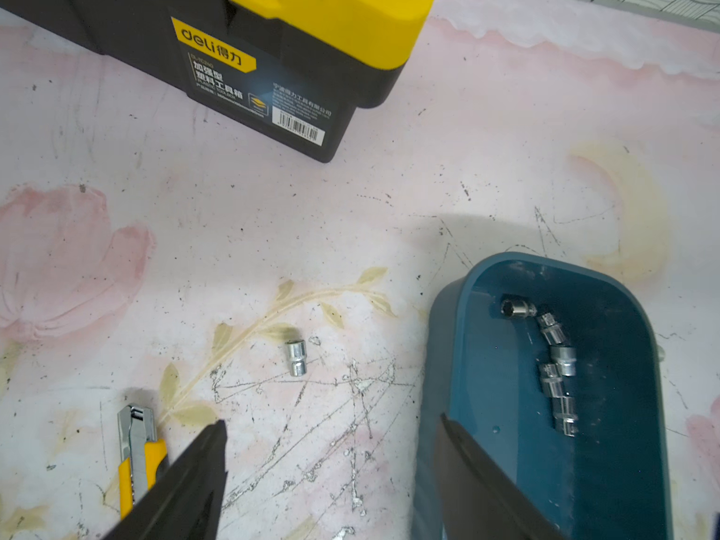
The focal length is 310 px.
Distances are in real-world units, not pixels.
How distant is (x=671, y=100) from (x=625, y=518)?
0.46m

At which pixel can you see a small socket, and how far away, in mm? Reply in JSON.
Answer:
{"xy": [295, 358], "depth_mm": 229}

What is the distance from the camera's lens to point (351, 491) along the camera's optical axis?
0.24 meters

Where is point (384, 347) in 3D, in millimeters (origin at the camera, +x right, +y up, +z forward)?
(19, -60, 265)

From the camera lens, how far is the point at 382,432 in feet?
0.83

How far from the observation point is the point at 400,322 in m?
0.27

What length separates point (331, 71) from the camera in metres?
0.16

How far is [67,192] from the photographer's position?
8.45 inches

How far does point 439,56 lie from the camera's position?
0.34m

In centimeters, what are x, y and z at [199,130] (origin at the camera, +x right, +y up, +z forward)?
(-13.5, 11.0, 25.1)

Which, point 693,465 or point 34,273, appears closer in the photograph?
point 34,273

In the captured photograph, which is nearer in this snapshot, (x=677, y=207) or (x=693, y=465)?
(x=693, y=465)

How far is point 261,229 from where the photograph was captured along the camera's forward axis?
0.25m

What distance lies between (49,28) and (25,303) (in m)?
0.20

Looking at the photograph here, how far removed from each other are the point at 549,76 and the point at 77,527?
1.859 ft

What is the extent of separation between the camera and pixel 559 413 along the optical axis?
28.5 centimetres

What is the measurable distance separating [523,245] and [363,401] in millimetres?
209

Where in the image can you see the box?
(438, 354)

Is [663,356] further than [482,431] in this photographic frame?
Yes
